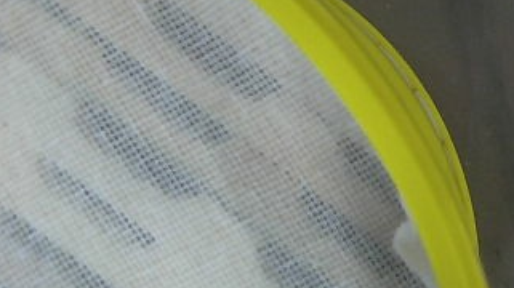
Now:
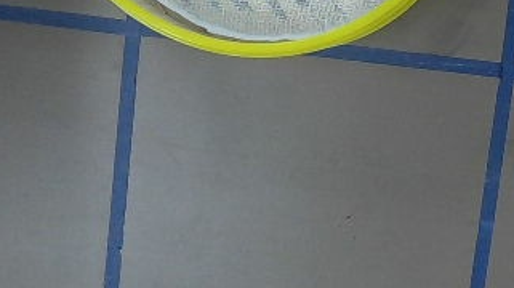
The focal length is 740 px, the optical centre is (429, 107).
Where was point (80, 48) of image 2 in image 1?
out of view
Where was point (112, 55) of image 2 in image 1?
out of view
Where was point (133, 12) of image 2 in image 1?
out of view
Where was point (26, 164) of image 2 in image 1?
out of view
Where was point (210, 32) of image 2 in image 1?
out of view
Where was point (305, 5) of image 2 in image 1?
out of view
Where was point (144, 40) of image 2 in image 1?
out of view
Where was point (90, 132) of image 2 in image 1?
out of view
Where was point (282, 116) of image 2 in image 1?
out of view
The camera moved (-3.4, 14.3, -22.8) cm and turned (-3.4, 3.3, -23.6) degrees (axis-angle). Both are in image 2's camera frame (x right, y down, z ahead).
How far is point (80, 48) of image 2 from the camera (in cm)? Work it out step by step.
Same point in image 1: out of view, so can't triangulate
Depth by eye ≈ 47.9 cm
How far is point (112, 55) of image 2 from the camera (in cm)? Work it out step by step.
Same point in image 1: out of view, so can't triangulate
Depth by eye ≈ 48.0 cm
